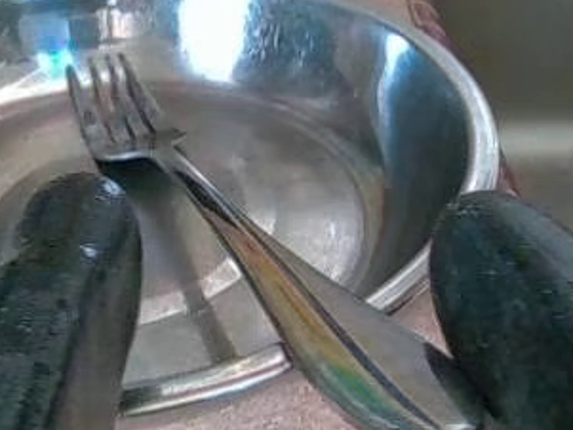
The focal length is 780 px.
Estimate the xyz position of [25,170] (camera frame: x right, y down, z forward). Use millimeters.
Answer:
(-71, -12, 203)

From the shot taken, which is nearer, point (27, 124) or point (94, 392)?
point (94, 392)

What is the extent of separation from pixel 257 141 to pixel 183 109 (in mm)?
26

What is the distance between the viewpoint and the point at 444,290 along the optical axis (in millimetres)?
100

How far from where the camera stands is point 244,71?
0.733 ft

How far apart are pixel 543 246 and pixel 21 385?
56 millimetres

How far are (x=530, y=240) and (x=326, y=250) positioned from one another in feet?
0.314

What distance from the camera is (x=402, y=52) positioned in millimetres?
196

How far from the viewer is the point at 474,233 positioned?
0.093 metres

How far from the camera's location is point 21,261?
0.265ft

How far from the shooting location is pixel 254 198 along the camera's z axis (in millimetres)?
194

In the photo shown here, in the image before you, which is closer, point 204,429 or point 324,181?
point 204,429

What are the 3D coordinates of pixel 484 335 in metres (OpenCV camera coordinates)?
(0.022, 0.014, 0.088)

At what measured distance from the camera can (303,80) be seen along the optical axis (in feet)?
0.709

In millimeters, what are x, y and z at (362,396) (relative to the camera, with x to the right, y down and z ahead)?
(9, 22, 96)

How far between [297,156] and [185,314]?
0.192ft

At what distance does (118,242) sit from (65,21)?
150 mm

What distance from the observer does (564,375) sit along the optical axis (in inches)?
2.77

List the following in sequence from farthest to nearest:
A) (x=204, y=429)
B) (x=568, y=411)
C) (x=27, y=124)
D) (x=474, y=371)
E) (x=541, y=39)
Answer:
1. (x=541, y=39)
2. (x=27, y=124)
3. (x=204, y=429)
4. (x=474, y=371)
5. (x=568, y=411)

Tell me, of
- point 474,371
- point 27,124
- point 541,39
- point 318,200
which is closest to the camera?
point 474,371

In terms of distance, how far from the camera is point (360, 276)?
17.2cm

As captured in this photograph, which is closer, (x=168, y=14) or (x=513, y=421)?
(x=513, y=421)
